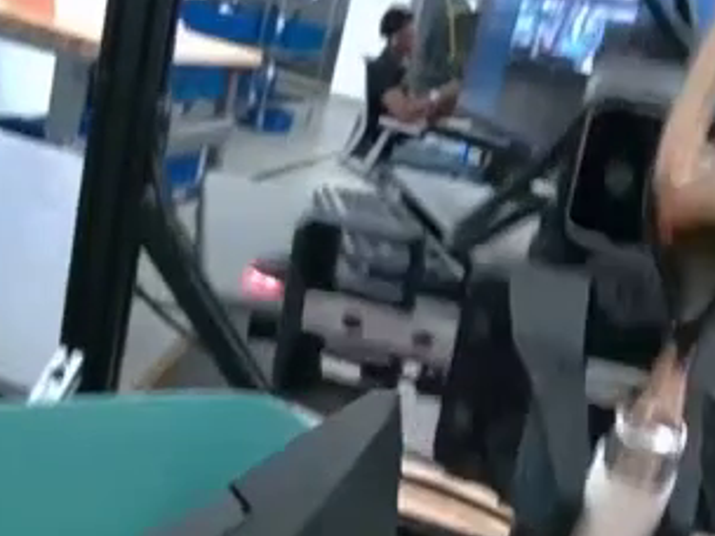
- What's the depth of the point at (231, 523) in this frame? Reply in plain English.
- The distance from the camera to the point at (231, 523) is 7.0 centimeters.
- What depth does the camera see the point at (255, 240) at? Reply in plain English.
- The point at (255, 240) lies at roughly 108.4 centimeters from the camera.
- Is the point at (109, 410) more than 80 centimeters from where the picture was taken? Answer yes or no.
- no
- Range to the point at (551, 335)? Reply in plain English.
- The z-distance from the camera to the point at (551, 335) is 18.5 centimeters.
